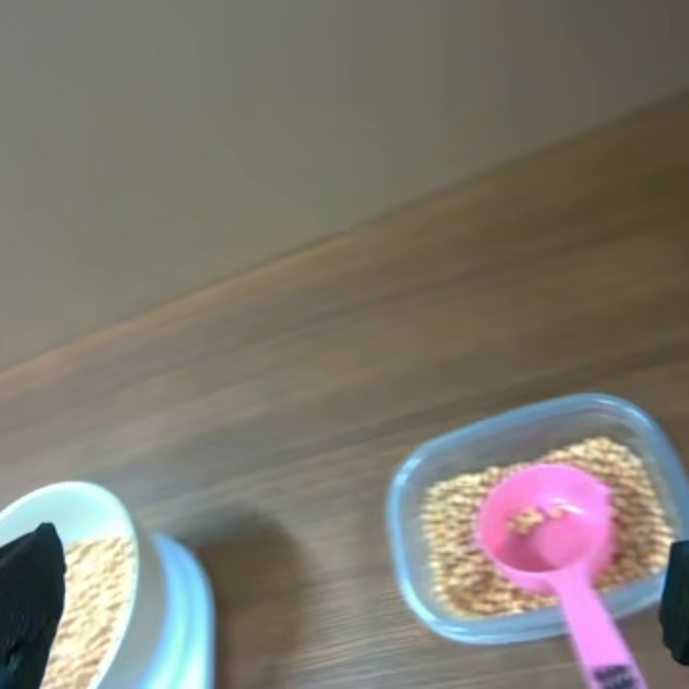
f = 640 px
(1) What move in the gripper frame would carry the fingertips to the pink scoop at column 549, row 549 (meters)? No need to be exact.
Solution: Go 0.10 m to the right, 0.20 m down and 0.21 m forward.
